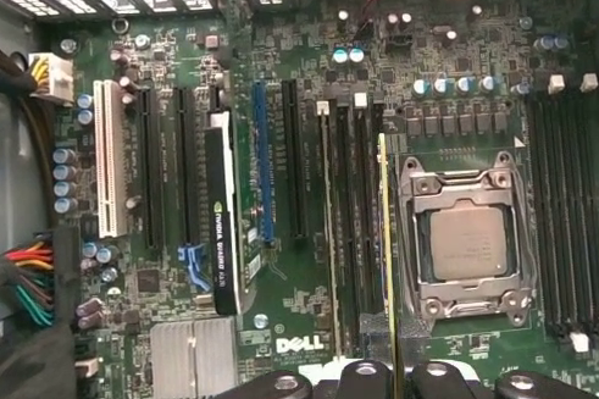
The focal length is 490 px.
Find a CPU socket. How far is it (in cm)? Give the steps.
Pixel: (467, 258)
Opposite edges: (466, 171), (469, 314)
Size in pixels = √((469 − 466)² + (314 − 171)²) = 143 px
Actual size ≈ 8.3 cm
Depth = focal length × actual size ÷ size in pixels = 490 × 8.3 ÷ 143 = 28.4 cm
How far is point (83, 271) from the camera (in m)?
0.265
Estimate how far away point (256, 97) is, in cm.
27.0
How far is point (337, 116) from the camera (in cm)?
27.8
